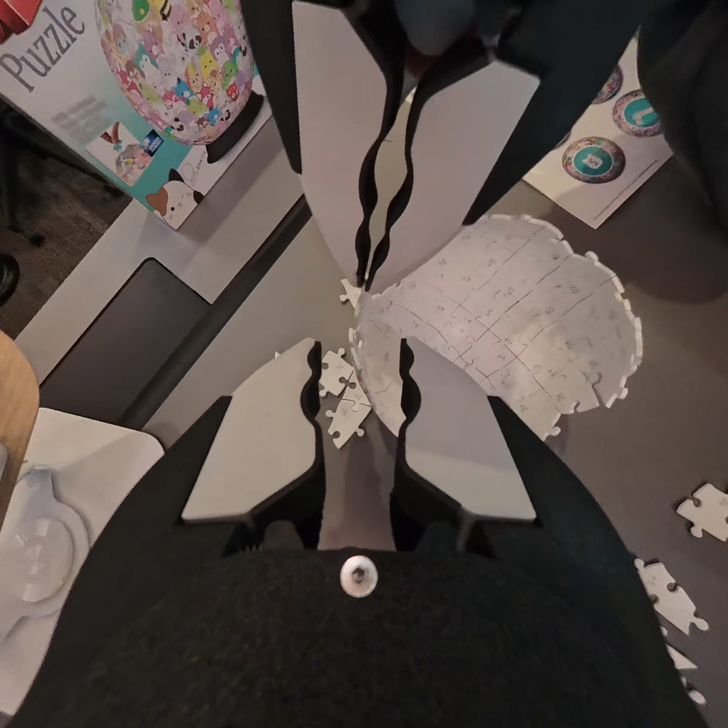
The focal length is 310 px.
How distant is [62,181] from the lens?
4.197 feet

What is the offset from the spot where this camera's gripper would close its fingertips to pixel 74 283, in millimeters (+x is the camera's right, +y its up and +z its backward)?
(-293, 72, -168)

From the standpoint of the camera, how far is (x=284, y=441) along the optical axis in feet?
0.255

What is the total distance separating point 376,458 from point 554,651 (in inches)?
7.64

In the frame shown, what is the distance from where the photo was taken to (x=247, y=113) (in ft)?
0.949

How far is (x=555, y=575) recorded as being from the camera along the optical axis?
53 millimetres

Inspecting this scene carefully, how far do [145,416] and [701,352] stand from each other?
433 millimetres

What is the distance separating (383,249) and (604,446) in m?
0.206

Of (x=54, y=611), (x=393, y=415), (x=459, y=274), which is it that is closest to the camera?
(x=393, y=415)

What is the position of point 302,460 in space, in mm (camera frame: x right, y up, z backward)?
(-15, -23, -73)

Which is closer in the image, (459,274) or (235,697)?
(235,697)

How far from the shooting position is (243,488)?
6.6 centimetres

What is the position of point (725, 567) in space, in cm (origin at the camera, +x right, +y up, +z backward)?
(22.1, -12.4, -18.6)

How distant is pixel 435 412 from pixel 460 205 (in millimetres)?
68

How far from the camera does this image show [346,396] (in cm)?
24.3

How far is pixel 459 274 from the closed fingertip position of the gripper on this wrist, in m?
0.099

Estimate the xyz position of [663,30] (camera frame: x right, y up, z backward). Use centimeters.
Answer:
(15.5, 17.2, -15.8)

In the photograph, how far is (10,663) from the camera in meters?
0.244

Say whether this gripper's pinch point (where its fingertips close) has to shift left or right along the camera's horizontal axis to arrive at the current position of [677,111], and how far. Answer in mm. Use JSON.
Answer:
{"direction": "right", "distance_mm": 178}

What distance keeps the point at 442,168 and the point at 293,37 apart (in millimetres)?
51

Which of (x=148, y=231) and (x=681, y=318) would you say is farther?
(x=148, y=231)

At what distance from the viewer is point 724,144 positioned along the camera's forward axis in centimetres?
16.2

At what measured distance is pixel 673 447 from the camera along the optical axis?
0.663 ft

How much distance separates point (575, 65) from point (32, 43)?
280mm

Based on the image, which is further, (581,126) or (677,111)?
(581,126)

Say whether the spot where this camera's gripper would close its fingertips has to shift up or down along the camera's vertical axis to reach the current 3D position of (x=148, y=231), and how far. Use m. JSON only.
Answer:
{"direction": "up", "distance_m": 0.124}

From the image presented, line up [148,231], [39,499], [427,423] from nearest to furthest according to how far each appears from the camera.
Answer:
1. [427,423]
2. [39,499]
3. [148,231]
